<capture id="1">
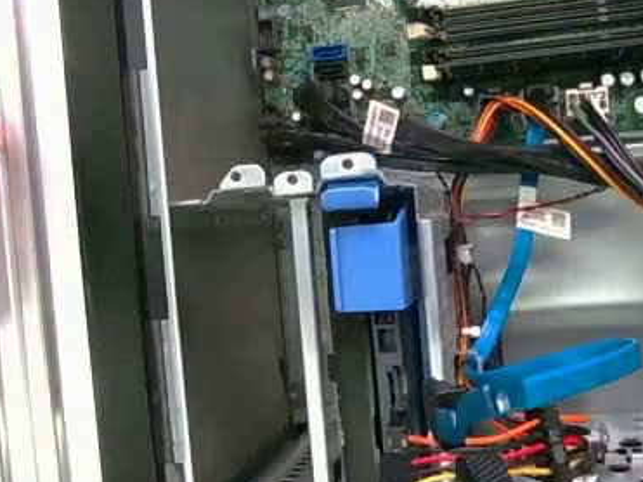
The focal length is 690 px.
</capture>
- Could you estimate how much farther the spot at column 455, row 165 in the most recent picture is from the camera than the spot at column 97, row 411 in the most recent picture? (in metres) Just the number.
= 0.062
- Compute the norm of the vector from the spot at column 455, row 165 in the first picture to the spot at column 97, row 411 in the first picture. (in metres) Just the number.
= 0.161
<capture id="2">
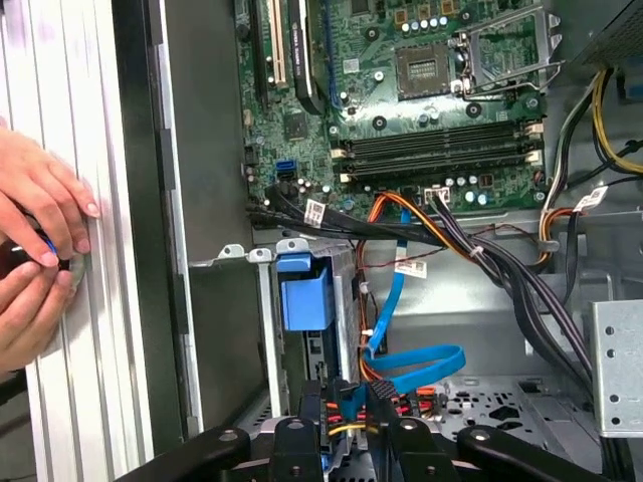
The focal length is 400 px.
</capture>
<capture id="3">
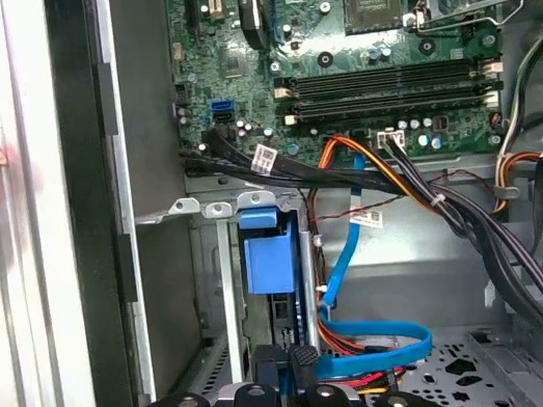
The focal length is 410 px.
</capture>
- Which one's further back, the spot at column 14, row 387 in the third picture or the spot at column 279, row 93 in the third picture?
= spot at column 14, row 387 in the third picture
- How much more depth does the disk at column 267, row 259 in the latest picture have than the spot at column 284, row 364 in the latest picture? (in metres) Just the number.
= 0.037
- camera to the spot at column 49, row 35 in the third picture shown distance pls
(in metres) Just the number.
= 0.175
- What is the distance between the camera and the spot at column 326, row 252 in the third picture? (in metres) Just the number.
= 0.346
